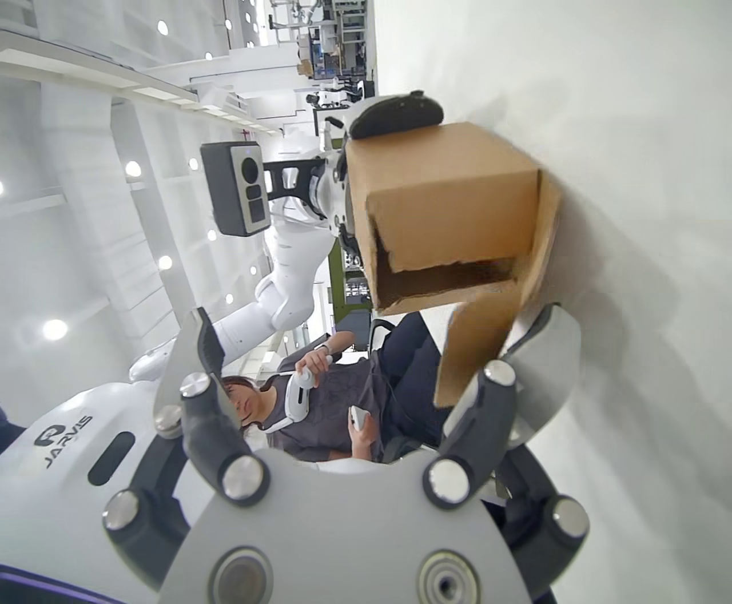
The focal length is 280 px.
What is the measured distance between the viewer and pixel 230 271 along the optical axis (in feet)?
21.237

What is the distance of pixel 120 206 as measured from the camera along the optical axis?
4387 mm

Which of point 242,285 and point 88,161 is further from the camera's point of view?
point 242,285

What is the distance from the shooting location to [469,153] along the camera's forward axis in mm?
131

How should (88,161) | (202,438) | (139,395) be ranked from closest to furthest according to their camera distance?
(202,438) < (139,395) < (88,161)

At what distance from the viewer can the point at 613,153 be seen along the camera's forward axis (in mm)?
79

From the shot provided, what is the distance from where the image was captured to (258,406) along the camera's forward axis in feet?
3.052

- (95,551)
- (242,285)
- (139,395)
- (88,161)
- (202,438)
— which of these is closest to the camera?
(202,438)

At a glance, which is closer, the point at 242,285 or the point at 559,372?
the point at 559,372

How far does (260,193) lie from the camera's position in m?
0.243

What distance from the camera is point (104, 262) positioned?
4.086m

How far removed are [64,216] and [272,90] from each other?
408.2 cm

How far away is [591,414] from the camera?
0.099 m

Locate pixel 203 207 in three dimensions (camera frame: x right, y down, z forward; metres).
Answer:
(-3.266, -1.764, 5.703)

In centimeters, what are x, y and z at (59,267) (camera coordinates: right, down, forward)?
(-416.9, -32.7, 354.0)

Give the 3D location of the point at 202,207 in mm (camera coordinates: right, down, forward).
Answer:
(-3278, -1757, 5680)

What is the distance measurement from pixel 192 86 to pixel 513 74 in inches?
276.53

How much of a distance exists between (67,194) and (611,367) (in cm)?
564.0

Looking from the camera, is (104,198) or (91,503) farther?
(104,198)

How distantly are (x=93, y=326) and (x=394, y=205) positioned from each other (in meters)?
5.544

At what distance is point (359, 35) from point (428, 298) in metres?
5.728

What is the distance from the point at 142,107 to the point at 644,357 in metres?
6.498

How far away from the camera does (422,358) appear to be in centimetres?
71.1
